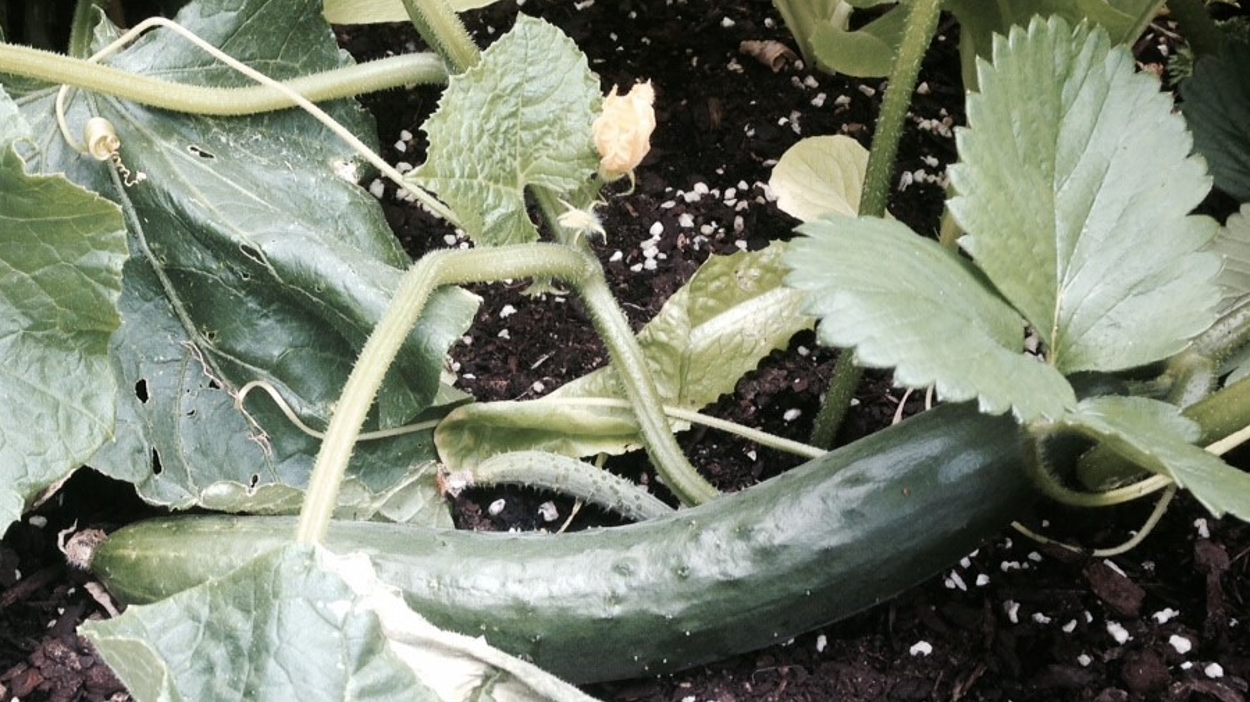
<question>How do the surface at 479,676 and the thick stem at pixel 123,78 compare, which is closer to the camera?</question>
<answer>surface at 479,676</answer>
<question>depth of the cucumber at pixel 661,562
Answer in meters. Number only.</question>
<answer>0.549</answer>
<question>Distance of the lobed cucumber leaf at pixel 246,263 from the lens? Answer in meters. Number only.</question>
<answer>0.570</answer>
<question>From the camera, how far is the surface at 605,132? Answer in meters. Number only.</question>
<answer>0.562</answer>
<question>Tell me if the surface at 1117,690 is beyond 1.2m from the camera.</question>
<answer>no</answer>
